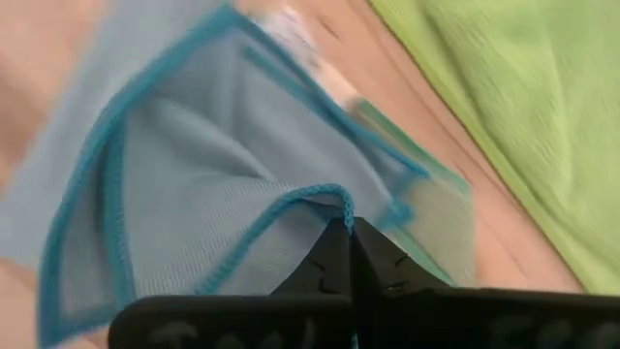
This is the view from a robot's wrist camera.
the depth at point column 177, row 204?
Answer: The depth is 16.7 cm.
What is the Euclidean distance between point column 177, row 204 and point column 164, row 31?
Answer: I get 8.9 cm.
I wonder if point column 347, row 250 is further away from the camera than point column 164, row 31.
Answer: no
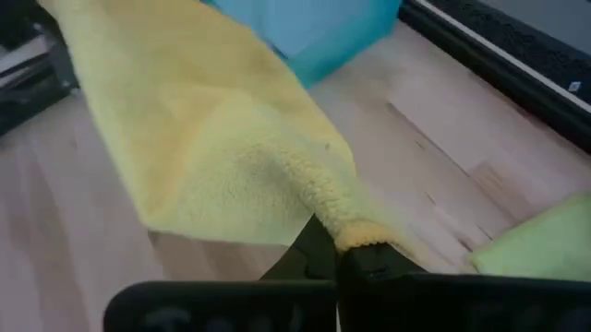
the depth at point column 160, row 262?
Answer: The depth is 31.4 cm.
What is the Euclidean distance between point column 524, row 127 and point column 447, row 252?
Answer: I get 15.4 cm.
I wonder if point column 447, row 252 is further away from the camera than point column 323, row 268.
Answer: yes
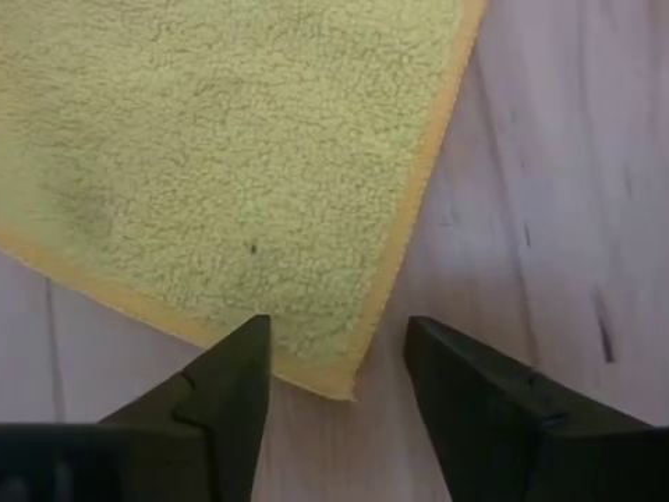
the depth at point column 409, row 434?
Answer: The depth is 10.2 cm.
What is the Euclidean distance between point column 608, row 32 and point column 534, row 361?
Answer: I get 7.5 cm.
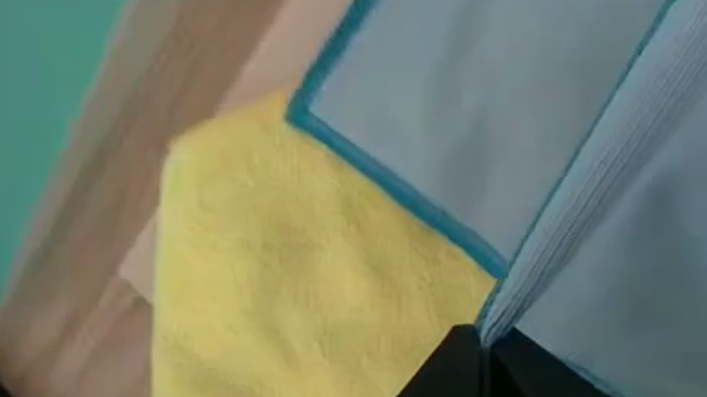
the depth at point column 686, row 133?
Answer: The depth is 13.3 cm.
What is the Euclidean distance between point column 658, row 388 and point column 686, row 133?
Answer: I get 6.7 cm.
